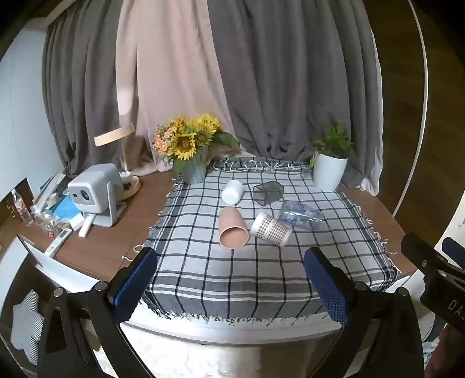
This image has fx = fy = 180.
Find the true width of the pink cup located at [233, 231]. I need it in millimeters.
About 67 millimeters, judging by the image.
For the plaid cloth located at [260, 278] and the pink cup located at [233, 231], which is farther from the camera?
The pink cup is farther.
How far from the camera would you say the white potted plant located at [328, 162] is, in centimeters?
Close to 58.4 centimeters.
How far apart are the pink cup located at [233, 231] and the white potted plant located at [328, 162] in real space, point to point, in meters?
They're about 0.439 meters apart.
